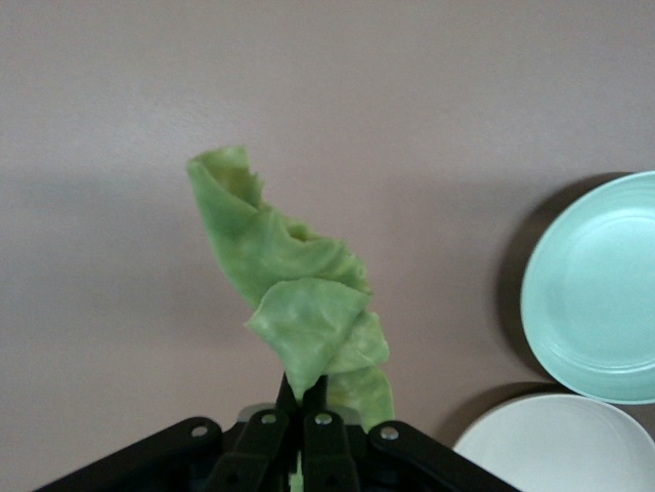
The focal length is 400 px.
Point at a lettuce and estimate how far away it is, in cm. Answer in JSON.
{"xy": [301, 279], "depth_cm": 13.1}
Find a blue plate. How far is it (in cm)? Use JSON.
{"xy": [587, 292], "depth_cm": 33.9}
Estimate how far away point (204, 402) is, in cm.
38.5
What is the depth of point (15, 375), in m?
0.387
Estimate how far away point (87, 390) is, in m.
0.387
